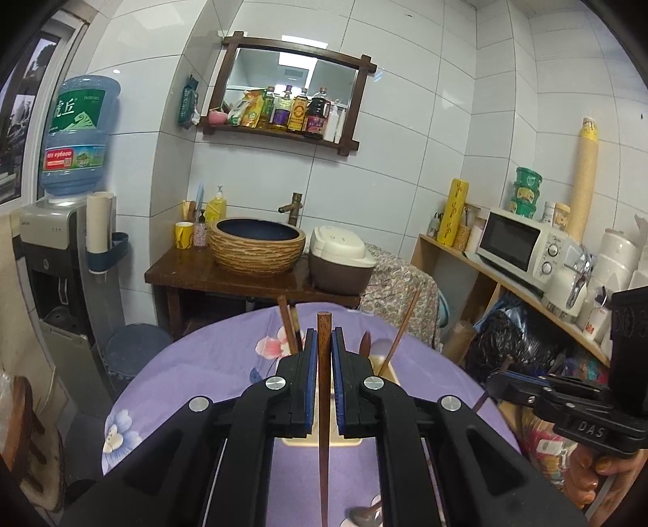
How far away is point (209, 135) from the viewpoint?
962 mm

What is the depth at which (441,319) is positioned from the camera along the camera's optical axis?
120.4 cm

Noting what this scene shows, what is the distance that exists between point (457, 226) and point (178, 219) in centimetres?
138.3

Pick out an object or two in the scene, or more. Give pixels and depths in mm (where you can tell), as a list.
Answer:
- brown wooden chopstick (324, 405)
- water dispenser (61, 243)
- microwave (523, 243): 781 mm

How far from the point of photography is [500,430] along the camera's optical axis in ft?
1.190

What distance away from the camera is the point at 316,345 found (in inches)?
4.28

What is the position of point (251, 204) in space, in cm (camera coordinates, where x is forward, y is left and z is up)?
(114.3, 35.6, 32.5)

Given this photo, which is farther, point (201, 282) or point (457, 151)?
point (457, 151)

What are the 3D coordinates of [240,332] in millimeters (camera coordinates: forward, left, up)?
(556, 199, -143)

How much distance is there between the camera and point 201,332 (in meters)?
0.515

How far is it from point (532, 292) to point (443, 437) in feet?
3.331

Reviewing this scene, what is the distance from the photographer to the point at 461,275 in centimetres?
124.7

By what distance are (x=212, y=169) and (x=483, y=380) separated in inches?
58.64

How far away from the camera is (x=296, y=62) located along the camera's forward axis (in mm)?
893

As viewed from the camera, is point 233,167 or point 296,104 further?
point 233,167

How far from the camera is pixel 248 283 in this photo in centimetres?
82.0

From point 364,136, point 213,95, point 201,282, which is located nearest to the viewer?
point 201,282

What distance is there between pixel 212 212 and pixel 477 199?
4.518 ft
